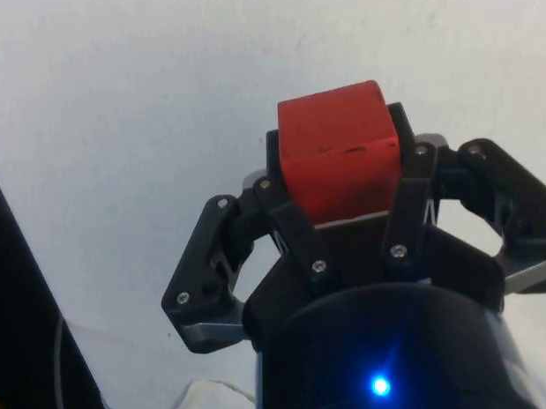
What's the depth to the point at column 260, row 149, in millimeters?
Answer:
486 millimetres
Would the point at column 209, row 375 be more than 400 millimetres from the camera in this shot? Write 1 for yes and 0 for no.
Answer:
1
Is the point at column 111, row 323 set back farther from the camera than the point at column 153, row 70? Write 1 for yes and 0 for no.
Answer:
1
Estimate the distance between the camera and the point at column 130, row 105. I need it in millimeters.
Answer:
471 millimetres
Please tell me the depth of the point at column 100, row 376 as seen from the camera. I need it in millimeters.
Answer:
709 millimetres
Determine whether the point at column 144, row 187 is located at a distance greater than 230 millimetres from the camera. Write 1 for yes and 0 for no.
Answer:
1
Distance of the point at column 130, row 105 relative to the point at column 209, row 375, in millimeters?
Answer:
380 millimetres
